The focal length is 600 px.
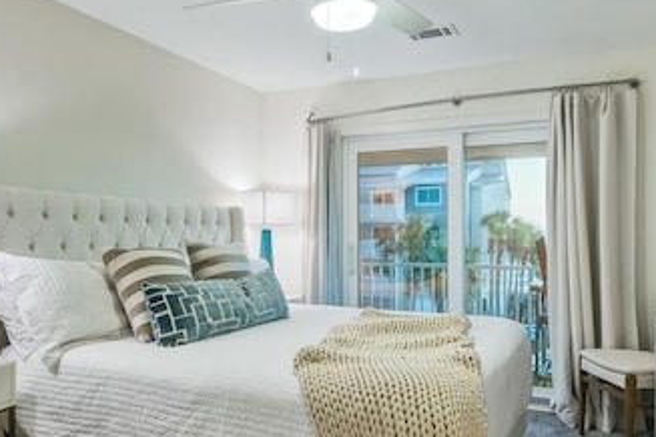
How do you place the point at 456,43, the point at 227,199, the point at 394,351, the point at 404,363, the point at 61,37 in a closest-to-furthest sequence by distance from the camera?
the point at 404,363
the point at 394,351
the point at 61,37
the point at 456,43
the point at 227,199

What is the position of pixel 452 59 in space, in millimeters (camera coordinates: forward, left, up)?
(4329, -849, 1093)

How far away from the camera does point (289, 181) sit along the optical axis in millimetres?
5146

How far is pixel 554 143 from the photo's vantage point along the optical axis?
4153 mm

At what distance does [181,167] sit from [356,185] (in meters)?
1.55

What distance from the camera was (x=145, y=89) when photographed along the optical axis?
12.7 ft

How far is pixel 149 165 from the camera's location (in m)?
3.86

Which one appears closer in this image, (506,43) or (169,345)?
(169,345)

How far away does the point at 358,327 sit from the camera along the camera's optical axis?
2.73m

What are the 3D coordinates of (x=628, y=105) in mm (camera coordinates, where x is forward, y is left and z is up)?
(4037, -1911, 712)

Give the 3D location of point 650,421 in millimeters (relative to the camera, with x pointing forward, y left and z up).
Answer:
(3809, -2002, -1277)

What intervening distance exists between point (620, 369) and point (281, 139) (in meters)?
3.11

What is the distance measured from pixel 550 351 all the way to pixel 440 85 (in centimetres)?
208

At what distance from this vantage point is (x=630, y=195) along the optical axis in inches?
158

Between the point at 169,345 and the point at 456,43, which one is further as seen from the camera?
the point at 456,43

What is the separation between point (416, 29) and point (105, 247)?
192cm

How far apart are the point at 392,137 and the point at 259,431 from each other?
3444 millimetres

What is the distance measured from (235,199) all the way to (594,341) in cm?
275

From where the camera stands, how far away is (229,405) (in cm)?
186

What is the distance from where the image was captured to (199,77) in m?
4.41

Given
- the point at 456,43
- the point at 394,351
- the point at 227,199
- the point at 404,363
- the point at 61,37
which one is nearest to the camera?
the point at 404,363

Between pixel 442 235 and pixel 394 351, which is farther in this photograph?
pixel 442 235

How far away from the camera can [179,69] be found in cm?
419
